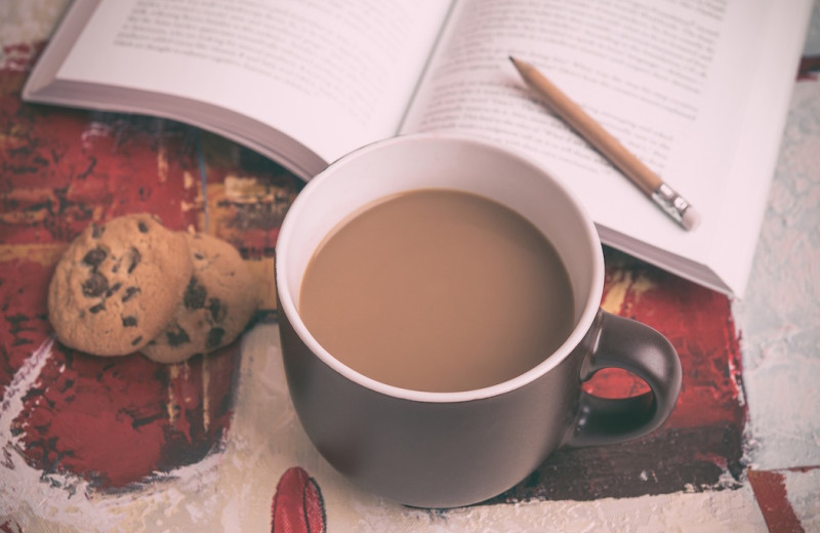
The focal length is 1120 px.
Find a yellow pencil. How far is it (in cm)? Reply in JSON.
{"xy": [610, 147], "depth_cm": 41.2}
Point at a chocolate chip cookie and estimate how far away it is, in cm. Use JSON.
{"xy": [118, 285], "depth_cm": 36.7}
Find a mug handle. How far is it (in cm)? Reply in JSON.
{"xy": [636, 361], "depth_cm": 31.5}
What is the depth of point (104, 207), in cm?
42.9
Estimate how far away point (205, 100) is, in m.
0.420
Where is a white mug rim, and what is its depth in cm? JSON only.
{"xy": [425, 395], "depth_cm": 29.2}
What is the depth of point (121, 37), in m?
0.446
